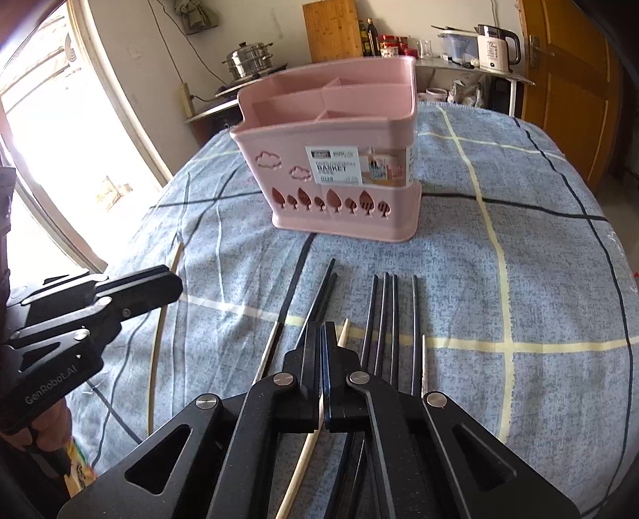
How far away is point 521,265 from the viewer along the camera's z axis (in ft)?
0.492

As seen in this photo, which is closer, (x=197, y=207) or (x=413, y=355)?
(x=413, y=355)

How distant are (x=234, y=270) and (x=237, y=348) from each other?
0.079m

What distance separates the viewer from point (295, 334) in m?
0.172

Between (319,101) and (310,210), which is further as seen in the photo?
(310,210)

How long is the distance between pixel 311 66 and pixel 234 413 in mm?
264

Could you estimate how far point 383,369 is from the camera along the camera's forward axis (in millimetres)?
142

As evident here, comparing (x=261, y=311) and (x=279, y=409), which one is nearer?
(x=279, y=409)

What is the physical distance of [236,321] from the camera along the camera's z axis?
0.189m

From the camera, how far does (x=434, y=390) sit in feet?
0.409

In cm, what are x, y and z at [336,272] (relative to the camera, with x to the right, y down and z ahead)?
(1.4, 0.4, 19.5)

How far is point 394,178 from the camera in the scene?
156mm

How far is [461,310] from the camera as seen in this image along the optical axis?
14.8 centimetres

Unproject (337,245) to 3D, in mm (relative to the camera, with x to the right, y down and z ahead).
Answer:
(17, -19, 211)

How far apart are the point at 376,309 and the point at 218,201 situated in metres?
0.256

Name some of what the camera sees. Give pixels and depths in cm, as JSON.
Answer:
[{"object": "black chopsticks", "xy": [385, 311], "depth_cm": 16.4}]

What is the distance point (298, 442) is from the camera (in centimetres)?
12.6

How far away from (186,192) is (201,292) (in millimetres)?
237
